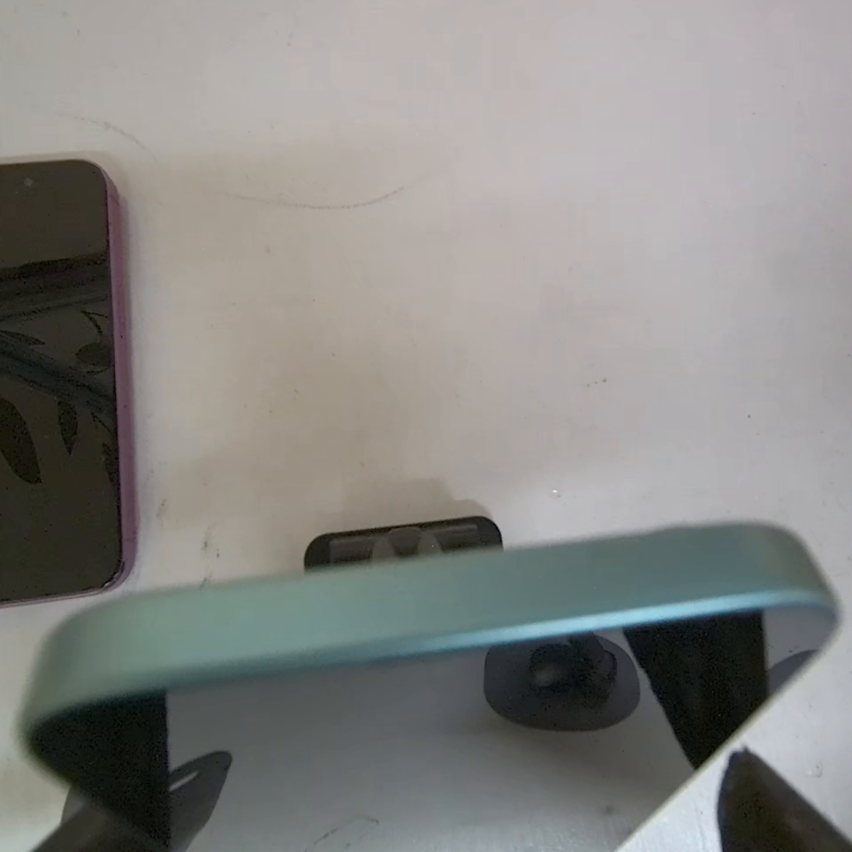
Pushing the dark phone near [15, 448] from its left side in the image, would it travel toward the edge or the middle of the photo?
A) the edge
B) the middle
B)

Suppose a check flags an error unless the dark phone sits right of the gripper from the camera's view. Would the check pass?
A) yes
B) no
B)

